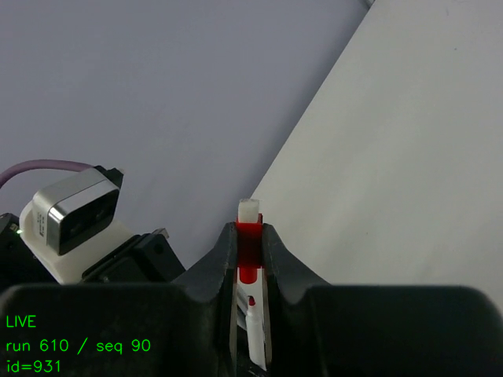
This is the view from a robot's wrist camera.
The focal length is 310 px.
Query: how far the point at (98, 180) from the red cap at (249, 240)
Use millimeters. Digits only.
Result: 112
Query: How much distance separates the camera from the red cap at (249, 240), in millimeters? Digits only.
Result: 136
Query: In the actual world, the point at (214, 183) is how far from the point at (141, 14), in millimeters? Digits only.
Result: 344
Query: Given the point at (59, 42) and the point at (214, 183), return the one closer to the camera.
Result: point at (59, 42)
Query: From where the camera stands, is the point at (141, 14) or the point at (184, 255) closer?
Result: point at (141, 14)
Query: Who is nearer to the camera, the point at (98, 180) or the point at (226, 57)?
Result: point at (98, 180)
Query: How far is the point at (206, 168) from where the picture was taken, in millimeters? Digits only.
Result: 661
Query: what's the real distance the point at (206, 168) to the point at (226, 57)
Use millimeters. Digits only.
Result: 226
